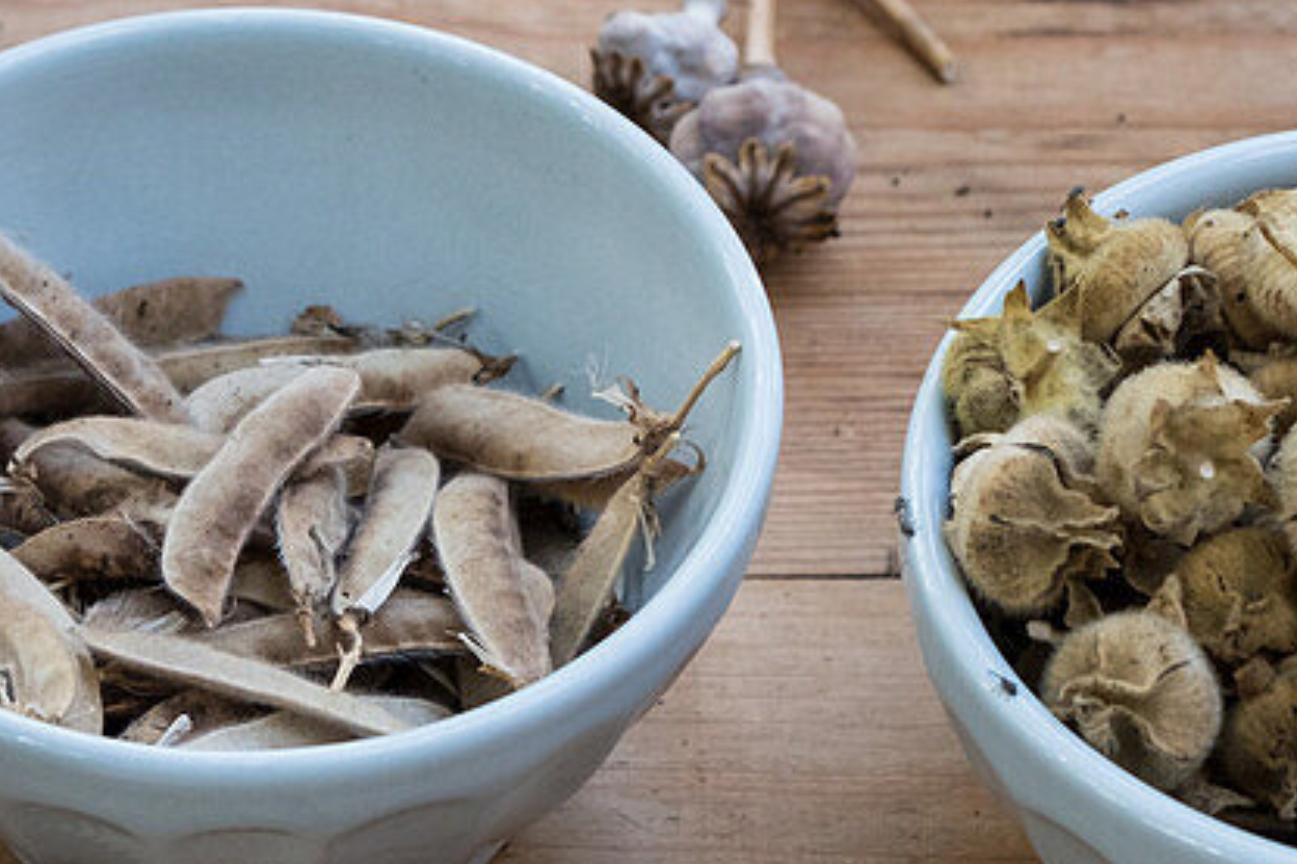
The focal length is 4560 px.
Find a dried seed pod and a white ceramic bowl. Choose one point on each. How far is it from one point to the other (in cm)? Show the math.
Dried seed pod: at (247, 485), depth ≈ 57.6 cm
White ceramic bowl: at (300, 226), depth ≈ 62.8 cm
Gap across the image ≈ 4.2 cm
Depth gap = 62.8 - 57.6 = 5.2 cm
Distance = sqrt(gap across the image^2 + depth gap^2) = sqrt(4.2^2 + 5.2^2) = 6.7 cm
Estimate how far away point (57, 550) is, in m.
0.580
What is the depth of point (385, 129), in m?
0.614
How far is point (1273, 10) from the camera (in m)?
0.702
